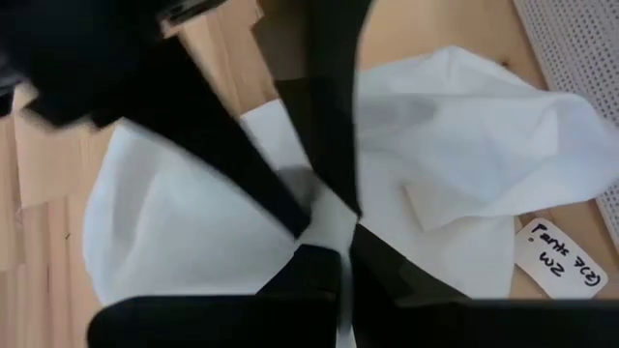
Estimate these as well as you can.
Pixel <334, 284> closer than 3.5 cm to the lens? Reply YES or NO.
NO
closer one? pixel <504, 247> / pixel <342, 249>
Pixel <342, 249>.
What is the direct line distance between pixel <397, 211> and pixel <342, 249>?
My estimate is 11.7 cm.
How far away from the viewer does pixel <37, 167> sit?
I'd say 21.2 cm.
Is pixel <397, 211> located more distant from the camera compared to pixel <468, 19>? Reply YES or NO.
NO
